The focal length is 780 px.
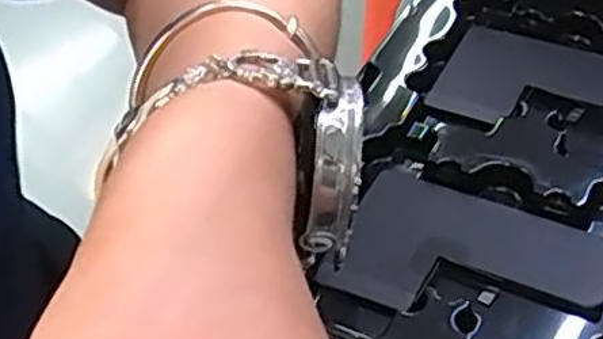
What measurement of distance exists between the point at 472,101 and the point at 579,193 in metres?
0.071

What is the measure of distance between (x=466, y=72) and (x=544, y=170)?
0.074 metres

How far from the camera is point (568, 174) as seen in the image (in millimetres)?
280

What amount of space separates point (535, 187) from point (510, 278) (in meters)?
0.039

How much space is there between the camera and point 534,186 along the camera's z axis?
0.927ft

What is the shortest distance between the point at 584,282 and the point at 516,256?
0.025 m

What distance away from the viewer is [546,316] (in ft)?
0.852

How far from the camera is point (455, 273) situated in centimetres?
26.9

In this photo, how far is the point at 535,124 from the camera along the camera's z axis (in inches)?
12.09

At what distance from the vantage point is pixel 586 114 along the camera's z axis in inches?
12.48

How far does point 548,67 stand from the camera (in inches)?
13.28

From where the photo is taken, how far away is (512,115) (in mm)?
312

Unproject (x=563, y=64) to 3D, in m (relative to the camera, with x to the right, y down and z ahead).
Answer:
(0.115, -0.046, 0.337)

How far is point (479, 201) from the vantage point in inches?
11.34

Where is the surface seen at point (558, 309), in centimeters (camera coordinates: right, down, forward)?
(8.8, 4.8, 25.8)

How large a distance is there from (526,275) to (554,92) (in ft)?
0.324

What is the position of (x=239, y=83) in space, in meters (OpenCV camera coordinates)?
(-0.013, -0.019, 0.177)

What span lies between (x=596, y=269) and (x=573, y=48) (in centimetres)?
12.4
